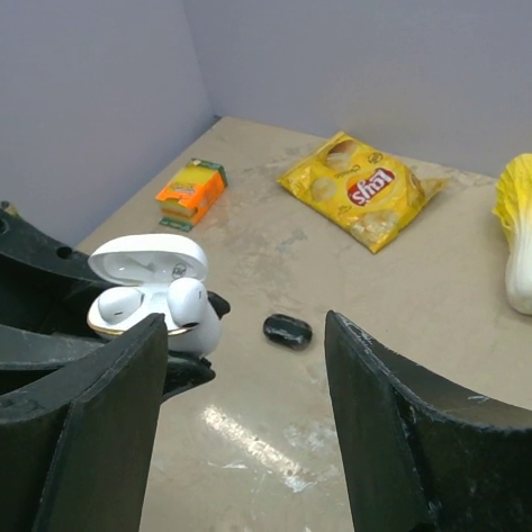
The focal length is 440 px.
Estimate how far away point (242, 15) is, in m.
0.785
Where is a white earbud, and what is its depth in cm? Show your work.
Location: (118, 301)
Opposite edges: (100, 312), (140, 292)
Size in the image = sqrt((140 - 100)^2 + (312 - 292)^2) = 45 px
Actual size ≈ 1.7 cm
Distance = focal length * actual size / size in the image = 440 * 1.7 / 45 = 16.6 cm
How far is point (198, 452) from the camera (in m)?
0.515
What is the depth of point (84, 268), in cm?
20.2
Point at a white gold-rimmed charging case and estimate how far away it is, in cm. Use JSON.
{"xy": [145, 262], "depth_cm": 18.0}
